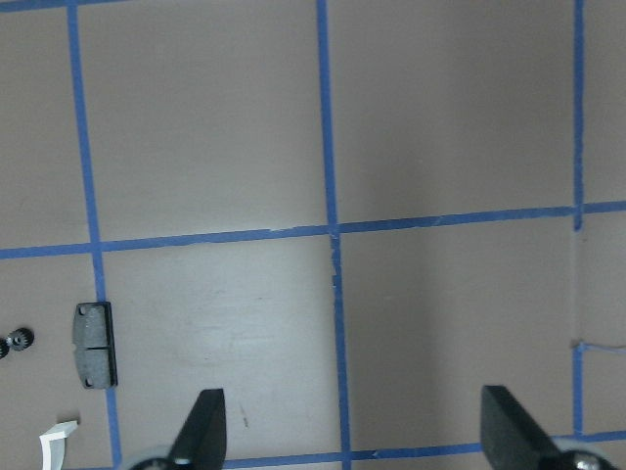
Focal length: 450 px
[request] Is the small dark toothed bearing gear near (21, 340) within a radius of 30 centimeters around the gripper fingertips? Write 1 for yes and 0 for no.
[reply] 0
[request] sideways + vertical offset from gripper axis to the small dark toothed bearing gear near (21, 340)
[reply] 31.1 centimeters to the left, then 7.9 centimeters down
